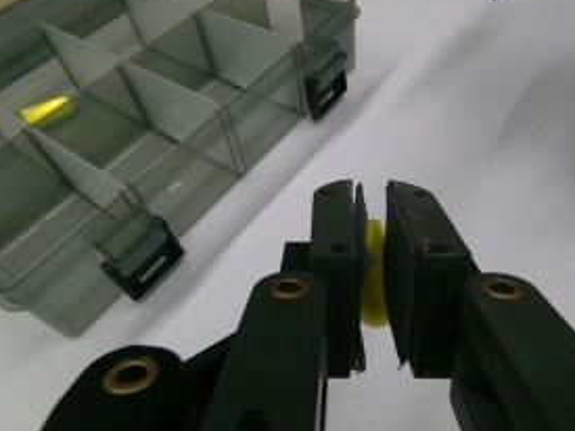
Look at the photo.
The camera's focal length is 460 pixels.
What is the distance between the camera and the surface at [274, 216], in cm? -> From the lens, the surface at [274, 216] is about 19.9 centimeters away.
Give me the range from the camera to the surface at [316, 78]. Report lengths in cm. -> Seen from the camera, the surface at [316, 78] lies at a depth of 20.9 centimeters.
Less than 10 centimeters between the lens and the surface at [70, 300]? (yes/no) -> no
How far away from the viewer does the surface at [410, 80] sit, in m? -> The camera is separated from the surface at [410, 80] by 0.241 meters.
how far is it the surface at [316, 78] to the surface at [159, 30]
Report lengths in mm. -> Going straight from the surface at [316, 78] to the surface at [159, 30] covers 111 millimeters.
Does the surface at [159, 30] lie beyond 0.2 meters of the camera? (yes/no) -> yes
